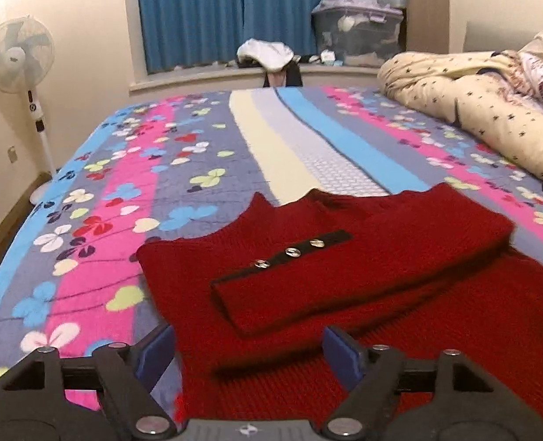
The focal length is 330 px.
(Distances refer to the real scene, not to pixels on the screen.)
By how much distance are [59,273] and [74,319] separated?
98 mm

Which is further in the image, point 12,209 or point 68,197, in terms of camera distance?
point 12,209

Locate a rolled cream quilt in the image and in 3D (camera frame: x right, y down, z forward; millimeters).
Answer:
(493, 98), at (716, -406, 821)

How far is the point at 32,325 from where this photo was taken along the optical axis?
0.275 metres

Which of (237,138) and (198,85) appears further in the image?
(198,85)

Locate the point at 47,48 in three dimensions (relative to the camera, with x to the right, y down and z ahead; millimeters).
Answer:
(-1120, -928, 1212)

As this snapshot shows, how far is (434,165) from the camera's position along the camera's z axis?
2.182ft

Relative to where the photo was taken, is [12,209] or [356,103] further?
[12,209]

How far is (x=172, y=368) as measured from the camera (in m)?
0.250

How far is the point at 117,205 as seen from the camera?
0.513 metres

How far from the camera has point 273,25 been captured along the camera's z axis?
7.322 feet

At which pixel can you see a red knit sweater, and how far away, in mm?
[348, 292], 282 mm

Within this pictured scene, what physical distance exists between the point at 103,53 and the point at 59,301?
1.794 m

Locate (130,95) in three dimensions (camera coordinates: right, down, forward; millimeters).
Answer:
(-828, -771, 1729)

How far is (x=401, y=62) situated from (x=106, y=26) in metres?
1.577

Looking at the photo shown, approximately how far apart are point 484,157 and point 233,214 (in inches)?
29.62

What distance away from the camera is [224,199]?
0.515m

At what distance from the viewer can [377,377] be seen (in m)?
0.077

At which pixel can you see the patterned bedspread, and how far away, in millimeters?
(155,186), 570 millimeters

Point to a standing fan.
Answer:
(19, 59)

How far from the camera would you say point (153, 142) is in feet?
2.634
